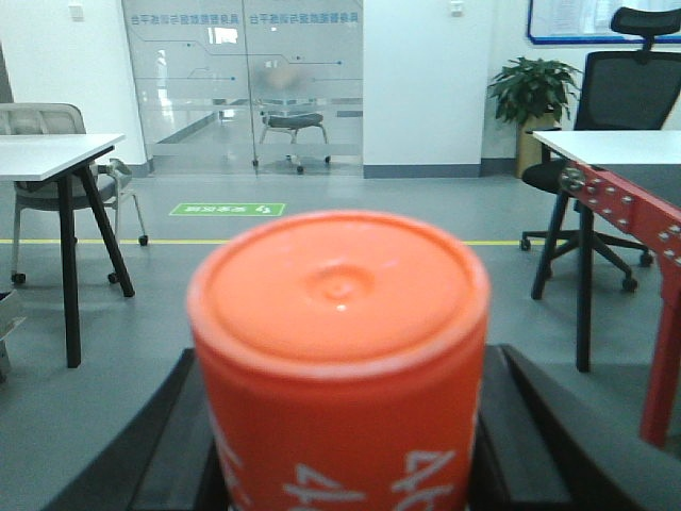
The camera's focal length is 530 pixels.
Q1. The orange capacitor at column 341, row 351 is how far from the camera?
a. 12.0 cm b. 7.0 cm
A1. b

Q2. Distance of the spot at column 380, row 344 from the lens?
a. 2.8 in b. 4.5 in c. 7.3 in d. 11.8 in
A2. a

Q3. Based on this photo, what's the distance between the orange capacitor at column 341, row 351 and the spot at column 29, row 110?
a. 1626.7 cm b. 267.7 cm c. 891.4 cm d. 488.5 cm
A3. b

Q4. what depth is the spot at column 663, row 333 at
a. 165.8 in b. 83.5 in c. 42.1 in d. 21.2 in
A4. c

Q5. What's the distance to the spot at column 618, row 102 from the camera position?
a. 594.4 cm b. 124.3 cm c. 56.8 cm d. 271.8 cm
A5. d

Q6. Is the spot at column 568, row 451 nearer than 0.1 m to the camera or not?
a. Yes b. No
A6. a

